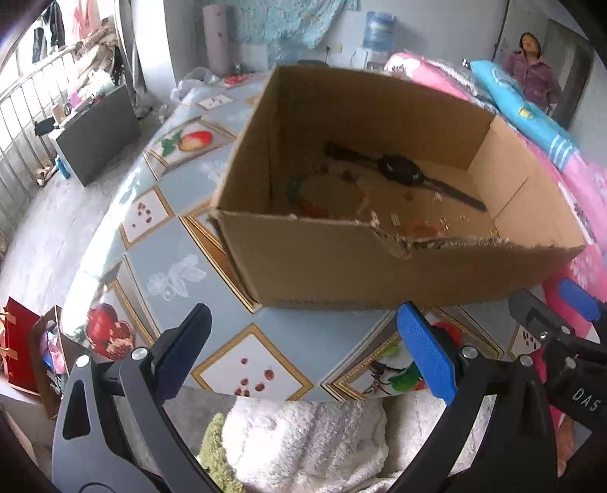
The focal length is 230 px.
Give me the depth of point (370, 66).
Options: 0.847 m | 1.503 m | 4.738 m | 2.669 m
1.503 m
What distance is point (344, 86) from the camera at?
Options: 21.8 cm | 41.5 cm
21.8 cm
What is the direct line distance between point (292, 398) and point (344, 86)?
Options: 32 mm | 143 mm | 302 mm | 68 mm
302 mm
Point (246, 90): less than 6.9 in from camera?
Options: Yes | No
No
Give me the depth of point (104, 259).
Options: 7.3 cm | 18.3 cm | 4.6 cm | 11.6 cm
18.3 cm
